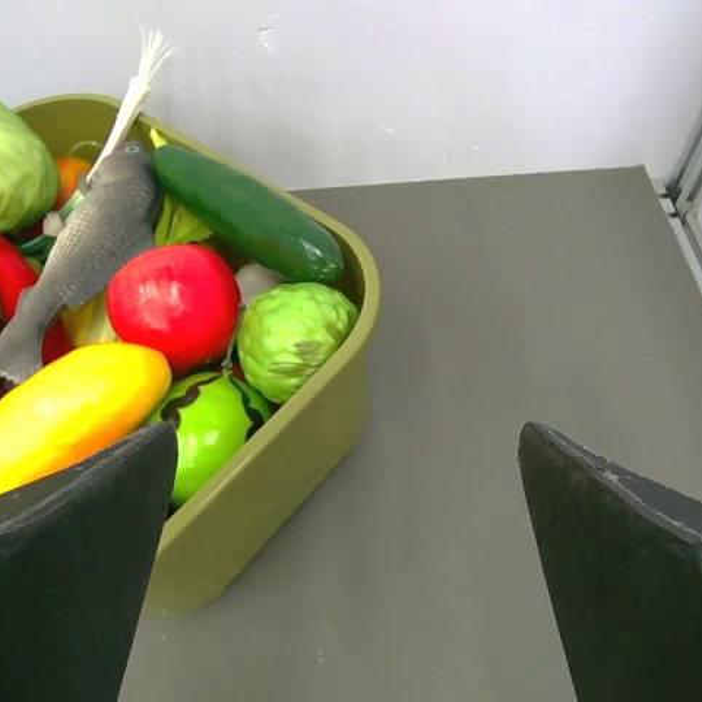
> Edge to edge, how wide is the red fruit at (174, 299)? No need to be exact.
A gripper closing on the red fruit at (174, 299) needs an opening of about 7 cm.
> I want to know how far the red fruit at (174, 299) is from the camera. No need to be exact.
The camera sees the red fruit at (174, 299) at a depth of 32 cm.
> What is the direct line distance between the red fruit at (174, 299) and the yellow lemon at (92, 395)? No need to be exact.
Measured point to point, the red fruit at (174, 299) and the yellow lemon at (92, 395) are 7 cm apart.
